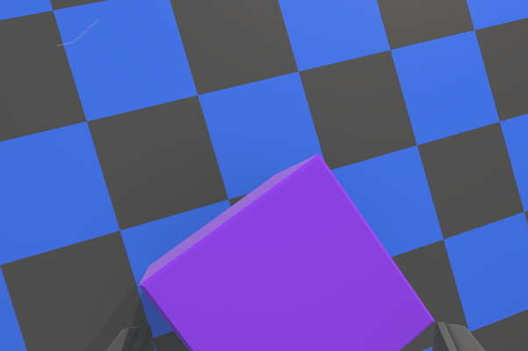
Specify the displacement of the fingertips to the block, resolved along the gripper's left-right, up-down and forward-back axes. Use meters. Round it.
Left by 0.00 m, up by 0.02 m, back by 0.01 m
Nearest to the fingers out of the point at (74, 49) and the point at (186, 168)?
The point at (186, 168)
